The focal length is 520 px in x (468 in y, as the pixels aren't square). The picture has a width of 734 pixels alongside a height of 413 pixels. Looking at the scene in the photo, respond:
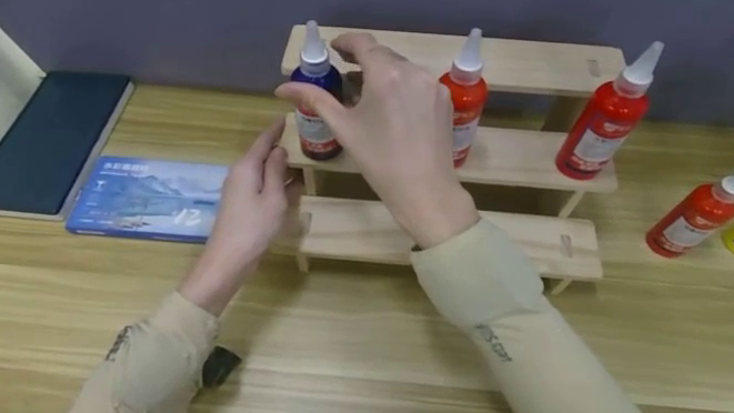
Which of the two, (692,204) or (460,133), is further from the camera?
(692,204)

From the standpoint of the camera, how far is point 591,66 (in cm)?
44.4

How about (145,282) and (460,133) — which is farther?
(145,282)

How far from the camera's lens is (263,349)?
1.540 feet

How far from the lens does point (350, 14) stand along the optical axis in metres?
0.454

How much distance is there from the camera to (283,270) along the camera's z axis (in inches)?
20.05

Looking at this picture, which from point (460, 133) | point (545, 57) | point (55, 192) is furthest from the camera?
point (55, 192)

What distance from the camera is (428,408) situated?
444 mm

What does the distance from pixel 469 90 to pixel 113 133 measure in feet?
1.425

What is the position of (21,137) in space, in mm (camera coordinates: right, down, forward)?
(-384, -85, 573)

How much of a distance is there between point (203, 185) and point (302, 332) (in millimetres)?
203

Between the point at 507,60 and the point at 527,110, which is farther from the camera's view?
the point at 527,110

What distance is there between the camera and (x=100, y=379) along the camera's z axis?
357 millimetres

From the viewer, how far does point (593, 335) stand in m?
0.479

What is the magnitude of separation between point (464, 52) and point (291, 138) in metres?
0.183

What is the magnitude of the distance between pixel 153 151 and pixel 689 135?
63.4 centimetres

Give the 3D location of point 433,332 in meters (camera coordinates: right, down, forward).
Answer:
(0.060, 0.128, 0.482)

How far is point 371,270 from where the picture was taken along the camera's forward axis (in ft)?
1.675

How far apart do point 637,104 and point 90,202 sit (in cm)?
50.9

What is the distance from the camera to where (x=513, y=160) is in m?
0.454

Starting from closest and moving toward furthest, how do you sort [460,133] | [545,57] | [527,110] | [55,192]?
1. [460,133]
2. [545,57]
3. [55,192]
4. [527,110]

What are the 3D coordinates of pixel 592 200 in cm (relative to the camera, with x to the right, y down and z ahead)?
(24.3, -0.8, 56.0)

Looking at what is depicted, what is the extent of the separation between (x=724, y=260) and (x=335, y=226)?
0.394 meters
